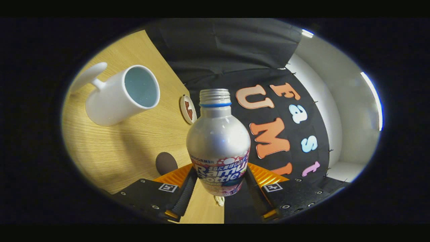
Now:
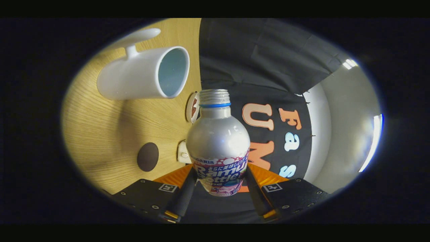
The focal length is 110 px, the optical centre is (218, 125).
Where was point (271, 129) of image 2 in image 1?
[272, 106]
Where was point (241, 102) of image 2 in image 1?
[232, 90]
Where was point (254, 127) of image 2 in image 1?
[256, 109]
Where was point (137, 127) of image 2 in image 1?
[142, 142]
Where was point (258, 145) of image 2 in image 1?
[267, 125]
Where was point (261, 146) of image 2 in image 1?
[271, 125]
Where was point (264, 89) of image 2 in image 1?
[248, 71]
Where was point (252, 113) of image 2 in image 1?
[247, 97]
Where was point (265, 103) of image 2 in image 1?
[255, 84]
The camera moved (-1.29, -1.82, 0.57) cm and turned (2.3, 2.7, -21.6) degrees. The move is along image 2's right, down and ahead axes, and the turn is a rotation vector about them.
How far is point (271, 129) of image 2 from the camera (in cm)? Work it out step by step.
In image 1: (272, 106)
Lens distortion: too large to triangulate
Depth by eye ≈ 84.4 cm
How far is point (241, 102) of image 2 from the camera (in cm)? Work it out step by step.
In image 1: (232, 90)
Lens distortion: too large to triangulate
Depth by eye ≈ 88.2 cm
